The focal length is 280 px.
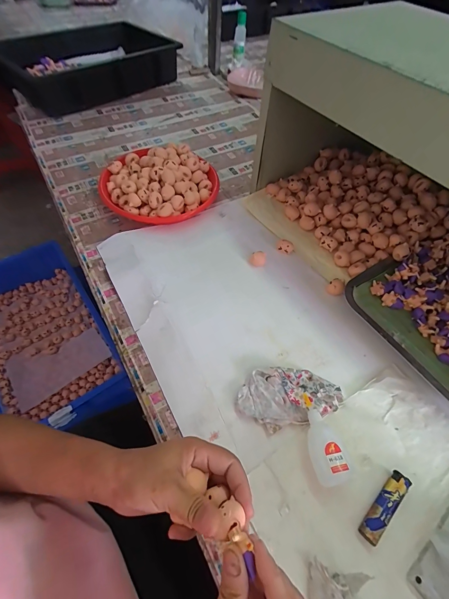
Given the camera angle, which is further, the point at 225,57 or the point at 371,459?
the point at 225,57

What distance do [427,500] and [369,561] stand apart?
0.319 ft

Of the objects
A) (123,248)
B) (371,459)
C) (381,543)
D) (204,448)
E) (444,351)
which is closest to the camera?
(204,448)

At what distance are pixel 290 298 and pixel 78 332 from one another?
825 mm

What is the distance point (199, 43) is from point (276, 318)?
3.298 ft

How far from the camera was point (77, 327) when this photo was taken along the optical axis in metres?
1.012

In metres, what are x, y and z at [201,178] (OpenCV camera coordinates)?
(-0.049, -0.256, 0.602)

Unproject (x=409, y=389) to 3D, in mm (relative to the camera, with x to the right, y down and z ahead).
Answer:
(258, 125, 397)

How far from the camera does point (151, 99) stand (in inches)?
33.74

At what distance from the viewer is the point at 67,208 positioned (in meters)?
0.585

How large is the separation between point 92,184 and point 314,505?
69.1cm

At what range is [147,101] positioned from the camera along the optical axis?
2.781ft

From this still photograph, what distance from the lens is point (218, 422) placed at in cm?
36.3

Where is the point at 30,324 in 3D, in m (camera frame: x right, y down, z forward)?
(-0.687, 0.088, 1.007)

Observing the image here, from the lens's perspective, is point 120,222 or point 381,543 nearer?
point 381,543

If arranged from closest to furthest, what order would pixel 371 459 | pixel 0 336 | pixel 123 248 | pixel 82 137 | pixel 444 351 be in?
1. pixel 371 459
2. pixel 444 351
3. pixel 123 248
4. pixel 82 137
5. pixel 0 336

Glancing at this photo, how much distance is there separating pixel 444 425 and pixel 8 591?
48.5cm

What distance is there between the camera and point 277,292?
19.00 inches

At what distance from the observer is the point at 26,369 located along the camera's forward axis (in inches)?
36.80

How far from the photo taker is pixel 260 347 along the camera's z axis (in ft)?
1.411

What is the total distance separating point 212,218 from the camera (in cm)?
57.2

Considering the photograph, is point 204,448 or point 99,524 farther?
point 99,524

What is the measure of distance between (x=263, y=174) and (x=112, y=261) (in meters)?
0.340
